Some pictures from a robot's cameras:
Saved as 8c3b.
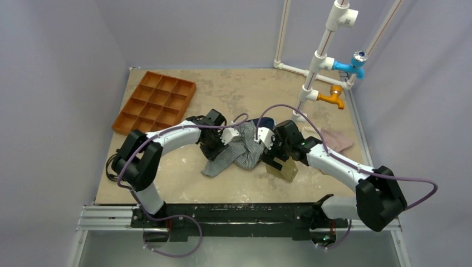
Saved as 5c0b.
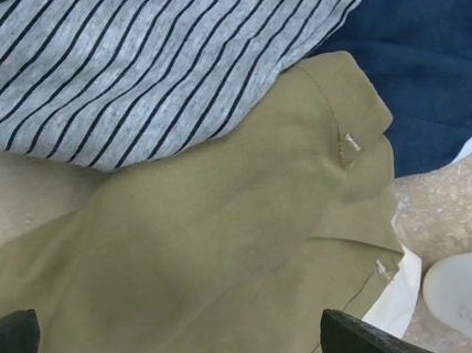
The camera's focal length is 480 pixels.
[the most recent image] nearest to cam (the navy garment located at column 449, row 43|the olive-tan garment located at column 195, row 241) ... olive-tan garment
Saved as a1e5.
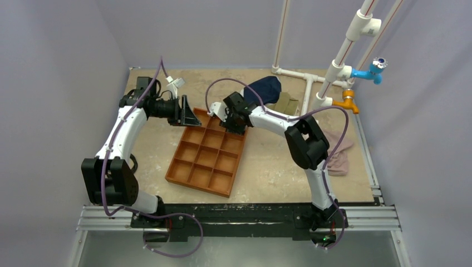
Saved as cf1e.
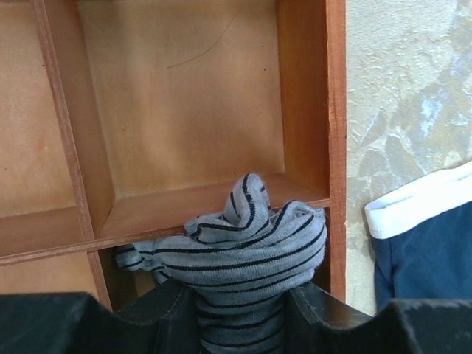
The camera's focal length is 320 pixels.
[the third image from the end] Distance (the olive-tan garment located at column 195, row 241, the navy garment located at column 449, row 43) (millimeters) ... 133
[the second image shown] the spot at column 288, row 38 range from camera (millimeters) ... 159
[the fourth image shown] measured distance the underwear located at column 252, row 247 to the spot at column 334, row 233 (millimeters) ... 40
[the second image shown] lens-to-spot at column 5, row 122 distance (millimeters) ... 132
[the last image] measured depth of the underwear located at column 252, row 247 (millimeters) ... 97
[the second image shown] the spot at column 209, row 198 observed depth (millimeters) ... 150
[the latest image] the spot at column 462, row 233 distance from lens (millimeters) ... 194
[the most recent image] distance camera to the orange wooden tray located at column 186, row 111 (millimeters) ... 144
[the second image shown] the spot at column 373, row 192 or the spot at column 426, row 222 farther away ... spot at column 426, row 222
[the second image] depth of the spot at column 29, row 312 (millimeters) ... 129
